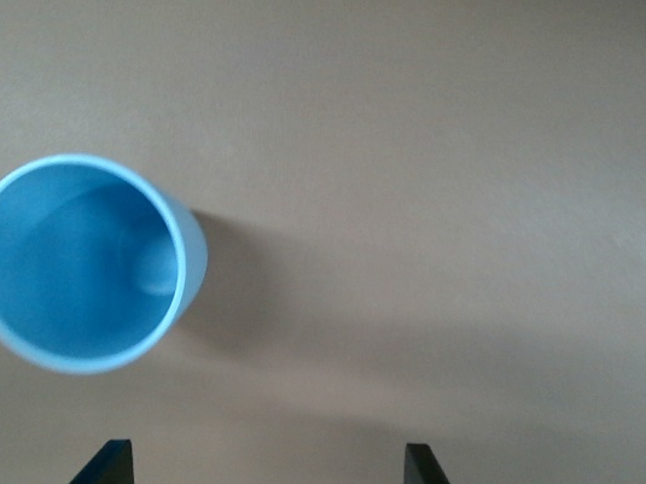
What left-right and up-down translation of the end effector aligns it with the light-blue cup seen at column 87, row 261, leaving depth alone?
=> Left by 99 mm and up by 62 mm.
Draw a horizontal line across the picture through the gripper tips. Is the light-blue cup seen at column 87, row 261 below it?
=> No.
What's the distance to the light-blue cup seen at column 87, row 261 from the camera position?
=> 238 mm.
